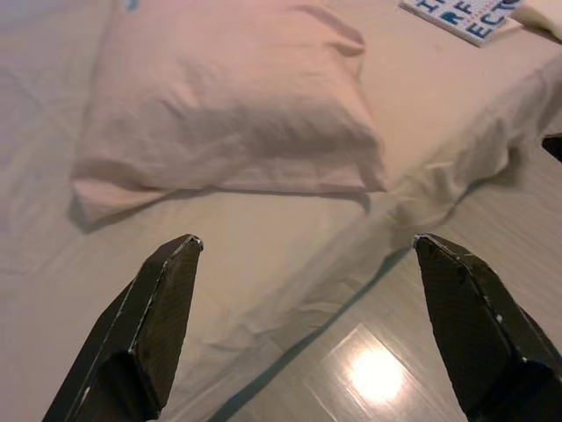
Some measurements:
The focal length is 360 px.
the surface at (195, 206) / the surface at (415, 152) distance (cm):
34
the surface at (195, 206) range from camera (cm):
52
closer to camera (the surface at (415, 152) vs the surface at (362, 379)):
surface at (415, 152)
the surface at (181, 36) distance from viewpoint (cm):
47
the surface at (99, 190) depth estimate (cm):
49
the surface at (80, 192) observed depth (cm):
48
